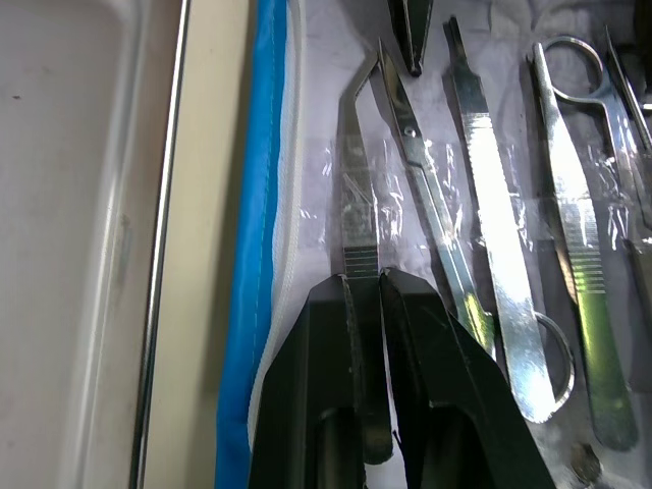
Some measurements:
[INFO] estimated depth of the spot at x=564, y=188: 12 cm
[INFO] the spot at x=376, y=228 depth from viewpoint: 11 cm
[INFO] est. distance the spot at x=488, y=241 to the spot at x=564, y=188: 3 cm
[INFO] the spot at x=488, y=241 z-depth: 11 cm
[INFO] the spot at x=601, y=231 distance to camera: 11 cm
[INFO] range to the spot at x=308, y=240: 11 cm
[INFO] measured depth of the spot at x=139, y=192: 12 cm
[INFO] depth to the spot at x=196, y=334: 11 cm
